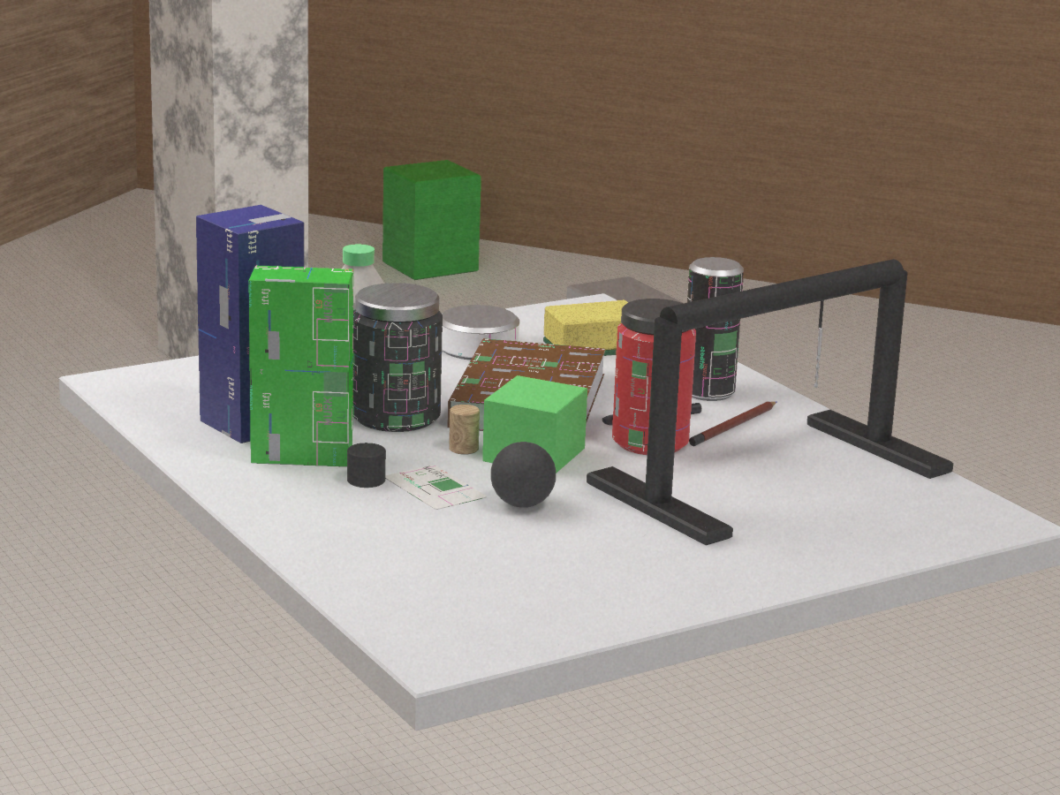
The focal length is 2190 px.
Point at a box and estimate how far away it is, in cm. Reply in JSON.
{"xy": [536, 418], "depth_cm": 194.9}
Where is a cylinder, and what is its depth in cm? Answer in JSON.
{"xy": [464, 429], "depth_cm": 199.1}
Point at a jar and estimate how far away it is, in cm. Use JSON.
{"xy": [397, 357], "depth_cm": 201.5}
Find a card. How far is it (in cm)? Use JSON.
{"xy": [435, 487], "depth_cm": 192.4}
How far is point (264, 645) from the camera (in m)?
3.417
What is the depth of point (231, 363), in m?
1.989
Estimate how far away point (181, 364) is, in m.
2.202
